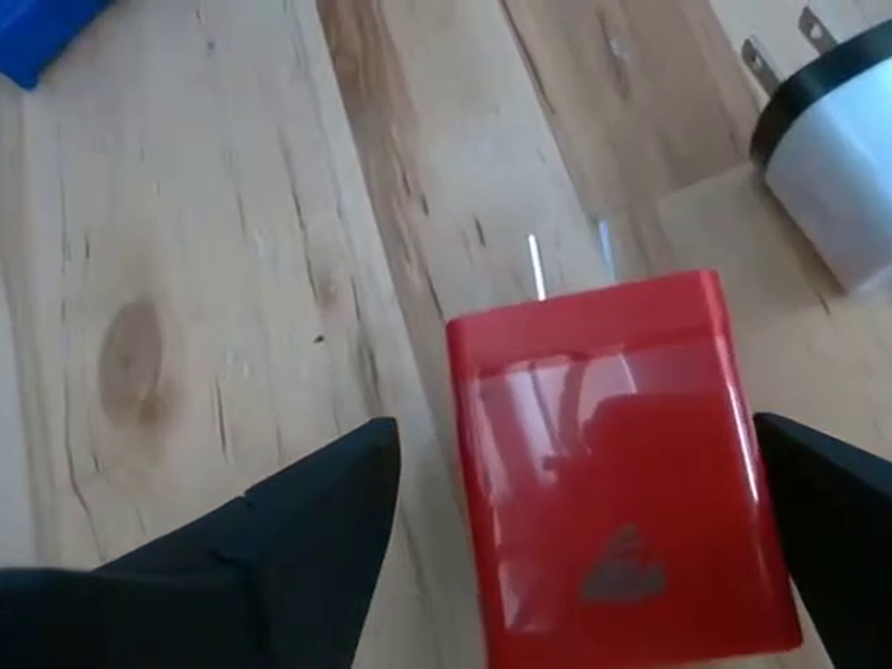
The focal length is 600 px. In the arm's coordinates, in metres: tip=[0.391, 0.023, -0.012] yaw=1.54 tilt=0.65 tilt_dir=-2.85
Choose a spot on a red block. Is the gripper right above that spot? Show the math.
Red block: pixel (621, 467)
Spot straight below the gripper: (588, 438)
Error right in the image ≈ 0.008 m
Error up in the image ≈ -0.006 m
Image right, in the arm's axes = (cos(yaw), sin(yaw)) = (cos(1.54), sin(1.54)) = (0.031, 1.000)
Image up, in the arm's axes = (-sin(yaw), cos(yaw)) = (-1.000, 0.031)
Move = error right × image right + error up × image up = 0.008 × (0.031, 1.000) + (-0.006) × (-1.000, 0.031) = (0.006, 0.008) m
Goal = tip + move = (0.391, 0.023) + (0.006, 0.008) = (0.397, 0.031) m
Length of the move = √(0.006² + 0.008²) = 0.010 m
Lined up (within 0.02 m)? 0.010 < 0.02, so yes
